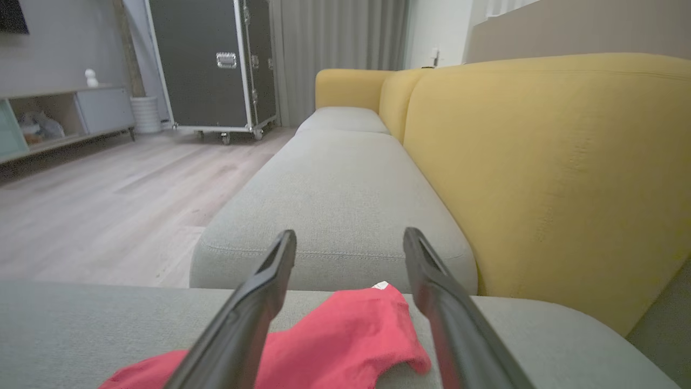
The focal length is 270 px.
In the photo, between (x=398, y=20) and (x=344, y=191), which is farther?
(x=398, y=20)

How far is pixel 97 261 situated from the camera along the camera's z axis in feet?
3.131

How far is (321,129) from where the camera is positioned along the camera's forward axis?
4.525 feet

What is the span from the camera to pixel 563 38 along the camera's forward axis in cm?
75.3

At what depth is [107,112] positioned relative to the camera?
2.100m

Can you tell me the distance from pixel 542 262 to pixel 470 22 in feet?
4.746

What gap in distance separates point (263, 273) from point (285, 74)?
11.610ft

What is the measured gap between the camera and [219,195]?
57.73 inches

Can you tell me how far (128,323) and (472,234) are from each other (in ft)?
1.932

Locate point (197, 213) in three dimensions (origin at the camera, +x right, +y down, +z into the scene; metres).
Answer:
(-0.720, -0.013, 1.280)

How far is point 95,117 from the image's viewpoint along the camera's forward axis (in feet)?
6.602

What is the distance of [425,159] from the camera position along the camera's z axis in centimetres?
96.6

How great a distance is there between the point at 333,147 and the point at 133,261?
852 millimetres

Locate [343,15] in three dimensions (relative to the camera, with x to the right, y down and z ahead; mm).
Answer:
(-36, -2187, 2852)

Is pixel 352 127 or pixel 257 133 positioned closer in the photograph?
pixel 352 127

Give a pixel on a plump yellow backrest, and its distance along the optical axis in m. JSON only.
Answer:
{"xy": [540, 173], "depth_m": 0.406}

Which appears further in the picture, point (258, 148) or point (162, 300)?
point (258, 148)

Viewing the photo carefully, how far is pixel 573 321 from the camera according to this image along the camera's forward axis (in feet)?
1.092
